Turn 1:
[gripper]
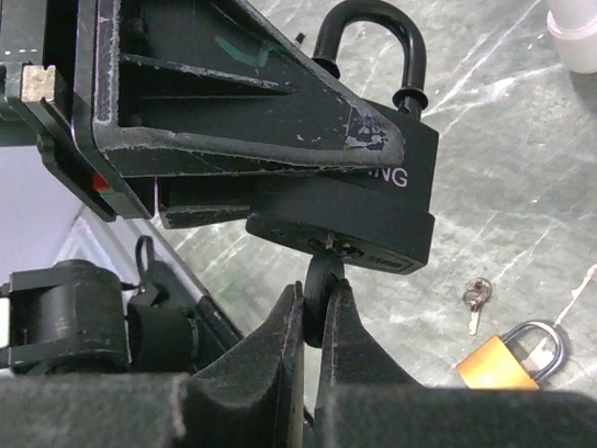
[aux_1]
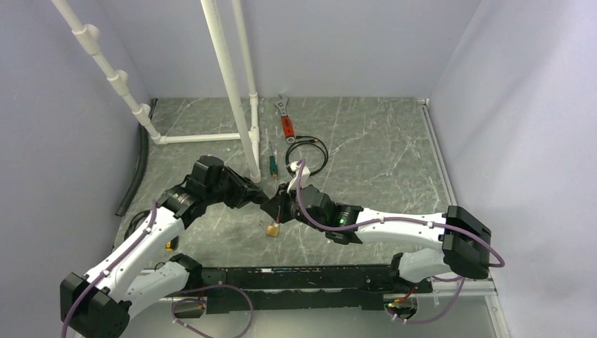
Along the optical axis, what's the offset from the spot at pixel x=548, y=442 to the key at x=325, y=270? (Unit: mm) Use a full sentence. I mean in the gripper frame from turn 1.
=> Taking the spot at pixel x=548, y=442 as the reference, the key at x=325, y=270 is farther away by 108 millimetres.
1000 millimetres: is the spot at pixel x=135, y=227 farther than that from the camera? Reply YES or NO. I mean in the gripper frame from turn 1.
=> NO
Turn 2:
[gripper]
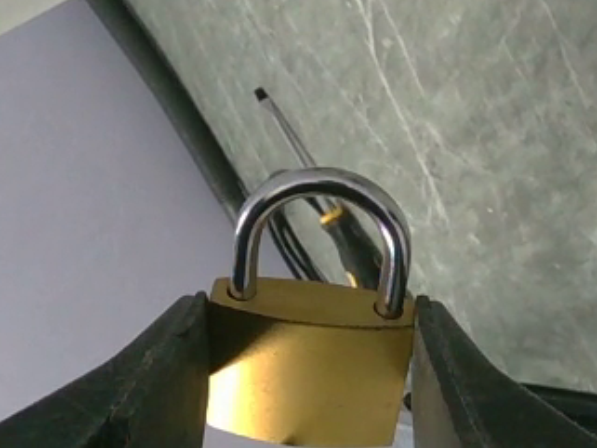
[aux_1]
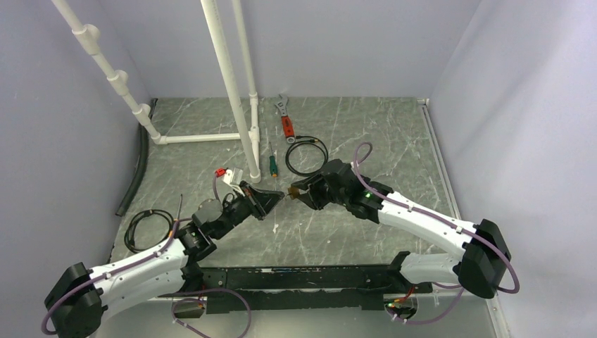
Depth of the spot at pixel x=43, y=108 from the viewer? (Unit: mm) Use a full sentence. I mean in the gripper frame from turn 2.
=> The camera sees the spot at pixel x=43, y=108 at a depth of 717 millimetres.
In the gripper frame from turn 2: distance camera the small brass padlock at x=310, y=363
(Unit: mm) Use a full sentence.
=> The depth of the small brass padlock at x=310, y=363 is 143 millimetres.
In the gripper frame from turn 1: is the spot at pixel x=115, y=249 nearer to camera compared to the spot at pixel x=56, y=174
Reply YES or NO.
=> NO
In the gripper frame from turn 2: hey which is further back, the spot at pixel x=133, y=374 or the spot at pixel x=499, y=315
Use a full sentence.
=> Between the spot at pixel x=133, y=374 and the spot at pixel x=499, y=315, the one lying at greater depth is the spot at pixel x=499, y=315.
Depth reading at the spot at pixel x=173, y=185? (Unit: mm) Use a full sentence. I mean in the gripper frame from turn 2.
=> The scene depth at the spot at pixel x=173, y=185 is 743 millimetres.
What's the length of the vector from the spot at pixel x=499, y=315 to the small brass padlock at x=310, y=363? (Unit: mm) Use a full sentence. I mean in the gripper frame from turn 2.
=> As the crow flies, the spot at pixel x=499, y=315 to the small brass padlock at x=310, y=363 is 347 millimetres.
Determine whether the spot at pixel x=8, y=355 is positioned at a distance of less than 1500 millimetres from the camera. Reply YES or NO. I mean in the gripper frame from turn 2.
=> YES
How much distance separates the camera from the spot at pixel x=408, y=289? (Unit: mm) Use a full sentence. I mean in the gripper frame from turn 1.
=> Seen from the camera, the spot at pixel x=408, y=289 lies at a depth of 315 millimetres.
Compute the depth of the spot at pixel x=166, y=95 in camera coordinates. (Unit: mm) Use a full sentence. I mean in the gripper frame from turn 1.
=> Looking through the camera, the spot at pixel x=166, y=95 is about 134 millimetres away.
